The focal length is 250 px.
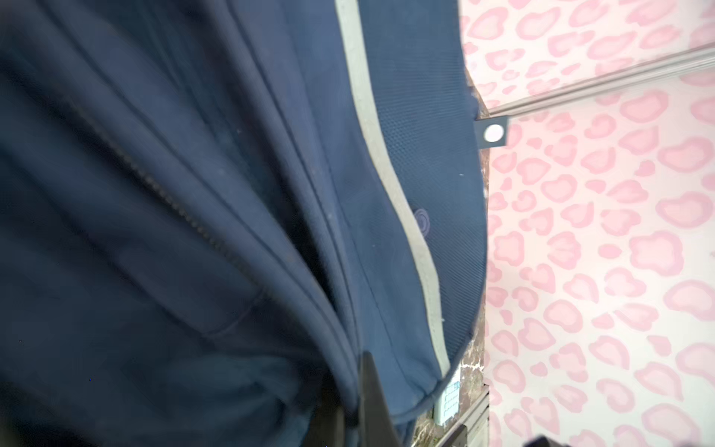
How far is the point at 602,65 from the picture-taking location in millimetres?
579

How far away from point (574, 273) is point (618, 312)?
101 millimetres

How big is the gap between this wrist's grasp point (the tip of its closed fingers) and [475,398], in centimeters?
66.1

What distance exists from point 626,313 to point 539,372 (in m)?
0.224

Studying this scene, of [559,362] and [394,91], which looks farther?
[559,362]

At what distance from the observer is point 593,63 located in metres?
0.576

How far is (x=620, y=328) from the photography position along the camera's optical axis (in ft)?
1.808

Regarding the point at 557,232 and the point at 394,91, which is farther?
the point at 557,232

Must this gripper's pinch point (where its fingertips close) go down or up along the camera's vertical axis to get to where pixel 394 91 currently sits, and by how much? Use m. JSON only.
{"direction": "up", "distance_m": 0.103}

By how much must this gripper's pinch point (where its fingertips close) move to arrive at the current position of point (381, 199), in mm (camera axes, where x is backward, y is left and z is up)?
(-5, -14, 60)

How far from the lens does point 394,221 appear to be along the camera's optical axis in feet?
0.345

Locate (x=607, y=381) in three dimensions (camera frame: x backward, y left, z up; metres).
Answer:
(-0.551, -0.574, -0.327)

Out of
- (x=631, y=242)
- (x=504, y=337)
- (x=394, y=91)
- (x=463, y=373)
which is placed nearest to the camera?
(x=394, y=91)

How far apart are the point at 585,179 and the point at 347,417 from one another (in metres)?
0.830

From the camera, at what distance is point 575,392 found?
57.9cm

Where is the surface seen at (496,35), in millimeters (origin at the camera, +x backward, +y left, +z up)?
(-532, -316, 374)

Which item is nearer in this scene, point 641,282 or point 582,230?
point 641,282

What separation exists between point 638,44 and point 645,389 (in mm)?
668

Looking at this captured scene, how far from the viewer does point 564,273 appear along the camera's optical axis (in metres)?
0.626

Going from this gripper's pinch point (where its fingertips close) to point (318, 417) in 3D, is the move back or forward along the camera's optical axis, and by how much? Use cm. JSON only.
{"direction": "back", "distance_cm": 3.1}

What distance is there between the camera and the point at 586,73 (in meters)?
0.601

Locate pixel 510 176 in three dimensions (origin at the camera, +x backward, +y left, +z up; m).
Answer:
(-0.735, -0.477, 0.128)

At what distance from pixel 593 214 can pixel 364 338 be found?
30.85 inches

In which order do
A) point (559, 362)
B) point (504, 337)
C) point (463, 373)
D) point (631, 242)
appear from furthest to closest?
point (504, 337)
point (559, 362)
point (631, 242)
point (463, 373)

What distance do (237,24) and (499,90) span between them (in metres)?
0.826

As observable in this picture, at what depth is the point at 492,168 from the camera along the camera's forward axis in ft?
2.519

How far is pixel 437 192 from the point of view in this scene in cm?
13.3
